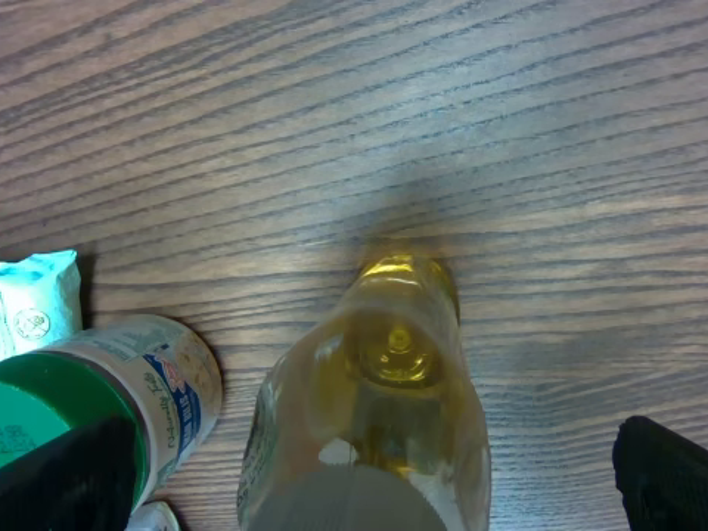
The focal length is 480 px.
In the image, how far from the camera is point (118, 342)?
178mm

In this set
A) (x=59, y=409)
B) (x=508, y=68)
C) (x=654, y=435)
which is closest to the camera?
(x=654, y=435)

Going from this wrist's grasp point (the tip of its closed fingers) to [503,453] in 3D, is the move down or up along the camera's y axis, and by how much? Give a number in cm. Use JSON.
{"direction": "down", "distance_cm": 4.7}

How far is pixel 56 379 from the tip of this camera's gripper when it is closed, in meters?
0.107

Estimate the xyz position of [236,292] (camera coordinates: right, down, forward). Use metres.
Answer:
(-0.051, 0.012, 0.215)

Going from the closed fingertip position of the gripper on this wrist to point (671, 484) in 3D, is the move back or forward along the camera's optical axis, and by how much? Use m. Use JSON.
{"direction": "back", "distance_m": 0.021}

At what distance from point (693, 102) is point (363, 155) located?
0.131 metres

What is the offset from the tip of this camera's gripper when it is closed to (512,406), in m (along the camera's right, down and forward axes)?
(0.062, 0.026, 0.106)

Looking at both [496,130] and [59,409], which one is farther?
[496,130]

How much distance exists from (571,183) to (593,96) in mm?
35

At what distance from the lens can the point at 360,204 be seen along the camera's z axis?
0.201 meters

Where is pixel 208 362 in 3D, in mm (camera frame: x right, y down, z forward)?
(-62, 42, 211)

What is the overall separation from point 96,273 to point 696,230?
25.7 centimetres

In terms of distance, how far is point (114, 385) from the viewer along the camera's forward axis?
15.7 cm

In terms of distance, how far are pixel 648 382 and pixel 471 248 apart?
0.304ft

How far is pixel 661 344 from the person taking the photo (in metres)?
0.187

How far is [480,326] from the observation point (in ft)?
0.652

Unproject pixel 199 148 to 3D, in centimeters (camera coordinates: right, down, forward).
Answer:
(-6.6, -5.0, 21.0)

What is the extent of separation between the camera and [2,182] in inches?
8.93

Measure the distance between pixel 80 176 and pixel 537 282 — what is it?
0.672 feet

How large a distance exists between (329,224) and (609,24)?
13.6 cm

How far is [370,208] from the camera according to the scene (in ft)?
0.658

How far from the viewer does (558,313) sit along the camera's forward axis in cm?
19.3

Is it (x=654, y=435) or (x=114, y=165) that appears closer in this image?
(x=654, y=435)

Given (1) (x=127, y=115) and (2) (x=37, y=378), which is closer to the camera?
(2) (x=37, y=378)

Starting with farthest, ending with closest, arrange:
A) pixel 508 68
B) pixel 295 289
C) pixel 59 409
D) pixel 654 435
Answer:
pixel 295 289 > pixel 508 68 > pixel 59 409 > pixel 654 435

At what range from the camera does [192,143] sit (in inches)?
8.27
